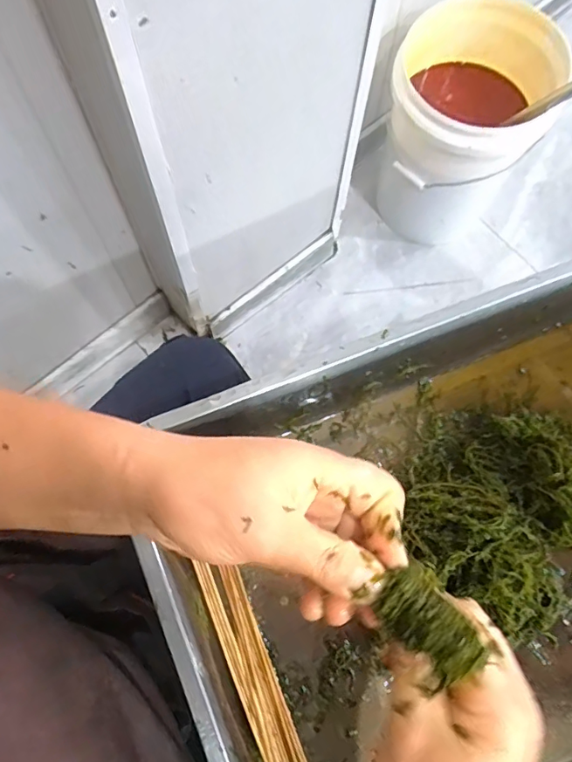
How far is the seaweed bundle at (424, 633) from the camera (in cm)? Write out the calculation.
Edge pixels: (383, 575), (468, 678)
Physical size ≈ 5.8 cm
Size in the image = sqrt((468 - 383)^2 + (678 - 575)^2) = 134 px
Focal length ≈ 510 px
Distance from the camera = focal length * physical size / size in the image = 510 * 5.8 / 134 = 22.1 cm
